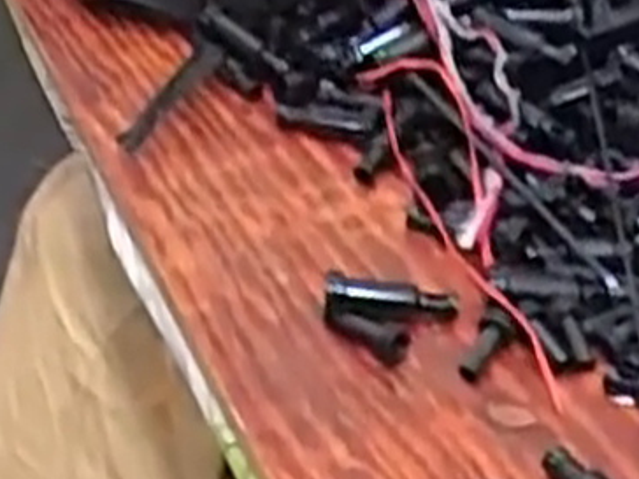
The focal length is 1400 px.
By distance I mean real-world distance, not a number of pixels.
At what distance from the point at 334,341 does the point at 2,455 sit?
540 mm

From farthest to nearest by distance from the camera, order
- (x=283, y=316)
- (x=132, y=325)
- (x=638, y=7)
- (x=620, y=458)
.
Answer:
1. (x=132, y=325)
2. (x=638, y=7)
3. (x=283, y=316)
4. (x=620, y=458)

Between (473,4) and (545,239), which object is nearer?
(545,239)

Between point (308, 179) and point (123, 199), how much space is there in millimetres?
110

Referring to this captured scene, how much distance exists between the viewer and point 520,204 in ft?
2.561

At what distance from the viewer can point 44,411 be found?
109.8cm

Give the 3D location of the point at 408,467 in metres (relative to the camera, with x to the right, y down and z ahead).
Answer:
(0.039, 0.103, 0.641)

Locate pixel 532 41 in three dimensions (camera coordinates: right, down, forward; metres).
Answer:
(0.129, -0.121, 0.874)

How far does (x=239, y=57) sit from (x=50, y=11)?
0.181m

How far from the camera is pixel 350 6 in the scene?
3.182ft

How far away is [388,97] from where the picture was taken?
0.876m

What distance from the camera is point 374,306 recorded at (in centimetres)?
71.7

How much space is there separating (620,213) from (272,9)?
1.125 feet

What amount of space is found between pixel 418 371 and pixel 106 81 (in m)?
0.385

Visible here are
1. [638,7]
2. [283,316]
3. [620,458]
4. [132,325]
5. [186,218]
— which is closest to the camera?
[620,458]

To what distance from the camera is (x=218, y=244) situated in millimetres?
791

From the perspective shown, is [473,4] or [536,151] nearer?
[536,151]

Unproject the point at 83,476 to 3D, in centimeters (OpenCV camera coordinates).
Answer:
(-17.9, 18.0, 104.9)

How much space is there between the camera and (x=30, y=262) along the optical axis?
1176mm

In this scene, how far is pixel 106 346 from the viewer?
42.21 inches

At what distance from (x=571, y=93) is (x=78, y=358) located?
463 millimetres

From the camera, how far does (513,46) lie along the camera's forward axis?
2.850 feet

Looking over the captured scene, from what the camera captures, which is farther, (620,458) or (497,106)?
(497,106)
